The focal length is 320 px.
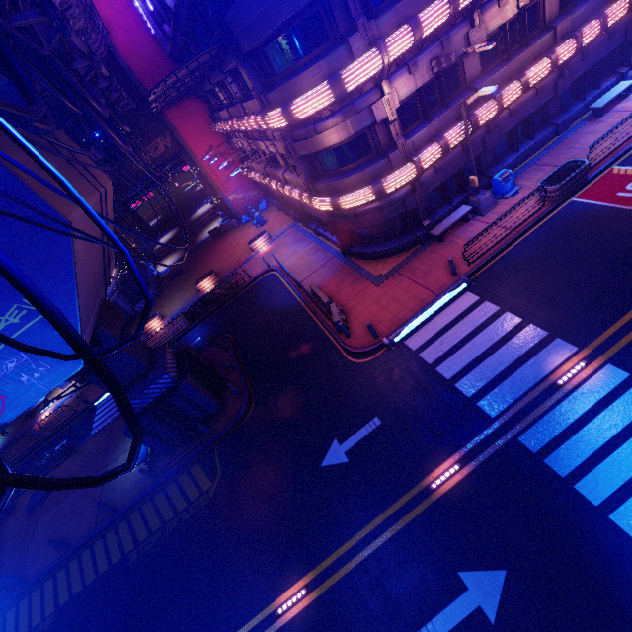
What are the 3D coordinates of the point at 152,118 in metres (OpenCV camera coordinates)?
(-16.07, -19.47, 31.08)

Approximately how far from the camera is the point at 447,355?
12.9 metres

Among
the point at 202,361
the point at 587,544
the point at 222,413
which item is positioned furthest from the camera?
the point at 202,361

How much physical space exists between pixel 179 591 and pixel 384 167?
19846 millimetres

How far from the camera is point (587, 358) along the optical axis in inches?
409

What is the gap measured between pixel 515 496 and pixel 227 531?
10.5m

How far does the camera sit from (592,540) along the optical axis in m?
7.74

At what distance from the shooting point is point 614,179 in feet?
48.3

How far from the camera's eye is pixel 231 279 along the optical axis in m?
26.0

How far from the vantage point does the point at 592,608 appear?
279 inches

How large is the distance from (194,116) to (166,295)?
17.9 m

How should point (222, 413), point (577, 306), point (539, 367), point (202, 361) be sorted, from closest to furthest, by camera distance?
1. point (539, 367)
2. point (577, 306)
3. point (222, 413)
4. point (202, 361)

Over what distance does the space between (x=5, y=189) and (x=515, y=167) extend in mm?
22910

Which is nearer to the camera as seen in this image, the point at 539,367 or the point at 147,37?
the point at 539,367

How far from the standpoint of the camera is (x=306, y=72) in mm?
12898

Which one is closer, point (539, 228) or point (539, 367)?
point (539, 367)

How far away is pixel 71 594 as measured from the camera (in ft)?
46.8

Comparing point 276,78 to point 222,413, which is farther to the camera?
point 222,413

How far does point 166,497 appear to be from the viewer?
15312mm

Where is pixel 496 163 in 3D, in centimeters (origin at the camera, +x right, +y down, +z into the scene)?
(1052, -891, 1845)

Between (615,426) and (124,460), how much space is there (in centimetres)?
2243

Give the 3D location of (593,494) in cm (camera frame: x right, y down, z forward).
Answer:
(726, 465, 825)

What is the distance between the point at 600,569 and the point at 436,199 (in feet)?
54.6
